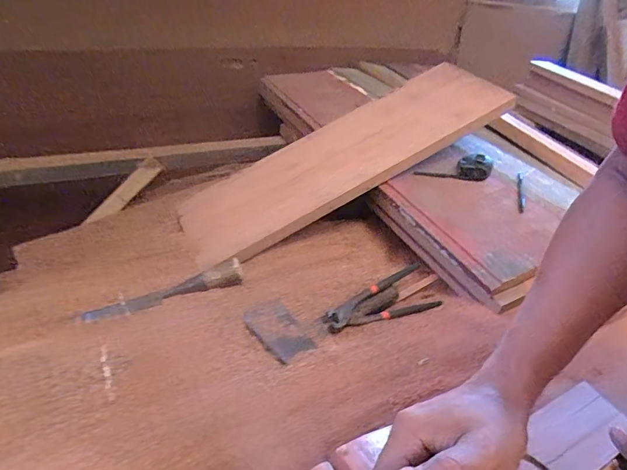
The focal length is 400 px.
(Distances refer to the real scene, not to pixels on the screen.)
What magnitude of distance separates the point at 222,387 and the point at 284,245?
1.136 feet

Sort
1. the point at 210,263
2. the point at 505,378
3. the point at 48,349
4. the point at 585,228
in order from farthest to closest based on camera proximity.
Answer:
the point at 210,263 → the point at 48,349 → the point at 585,228 → the point at 505,378

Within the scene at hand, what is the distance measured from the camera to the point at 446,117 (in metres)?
0.839

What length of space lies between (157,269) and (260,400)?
1.121ft

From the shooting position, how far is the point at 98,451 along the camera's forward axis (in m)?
0.443

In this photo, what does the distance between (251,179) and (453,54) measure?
1.336 meters

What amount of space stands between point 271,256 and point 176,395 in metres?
0.337

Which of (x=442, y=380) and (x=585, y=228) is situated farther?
(x=442, y=380)

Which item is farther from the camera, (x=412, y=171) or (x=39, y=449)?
(x=412, y=171)

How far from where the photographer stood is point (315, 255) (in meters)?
0.770

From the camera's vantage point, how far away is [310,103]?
4.054 feet

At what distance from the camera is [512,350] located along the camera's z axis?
0.309 metres

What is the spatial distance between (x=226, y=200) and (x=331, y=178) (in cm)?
21.9

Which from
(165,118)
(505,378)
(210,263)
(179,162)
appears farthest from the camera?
(165,118)

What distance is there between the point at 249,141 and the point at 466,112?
0.612 meters

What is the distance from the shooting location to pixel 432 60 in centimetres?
167.6

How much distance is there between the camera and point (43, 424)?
46.2cm

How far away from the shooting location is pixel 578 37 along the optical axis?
7.526 feet

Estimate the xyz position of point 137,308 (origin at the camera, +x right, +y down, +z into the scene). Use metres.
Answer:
(-0.274, 0.114, 0.624)

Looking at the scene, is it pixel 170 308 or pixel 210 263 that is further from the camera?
pixel 210 263

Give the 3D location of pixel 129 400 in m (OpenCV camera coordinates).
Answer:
(-0.217, 0.195, 0.474)

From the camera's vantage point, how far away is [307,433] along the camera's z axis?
46.3cm

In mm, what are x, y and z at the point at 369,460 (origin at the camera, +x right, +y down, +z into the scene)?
(45, 182, 322)
